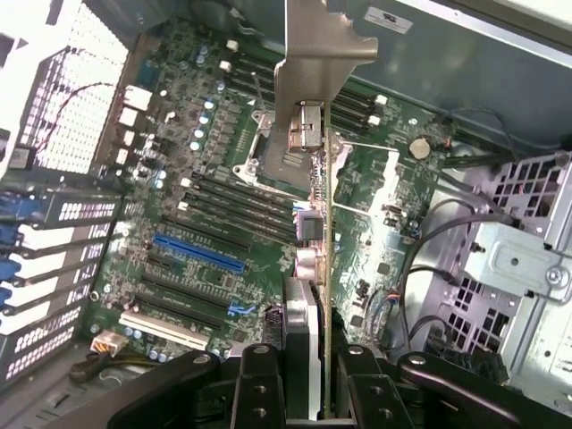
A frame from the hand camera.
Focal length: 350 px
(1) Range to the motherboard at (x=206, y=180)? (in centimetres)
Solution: 33.4 centimetres.
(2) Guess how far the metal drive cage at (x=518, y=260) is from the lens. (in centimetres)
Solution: 27.1 centimetres.
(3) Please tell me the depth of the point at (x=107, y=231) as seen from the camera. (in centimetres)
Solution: 33.1 centimetres.
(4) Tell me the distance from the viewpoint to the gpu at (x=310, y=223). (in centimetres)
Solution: 13.4 centimetres.
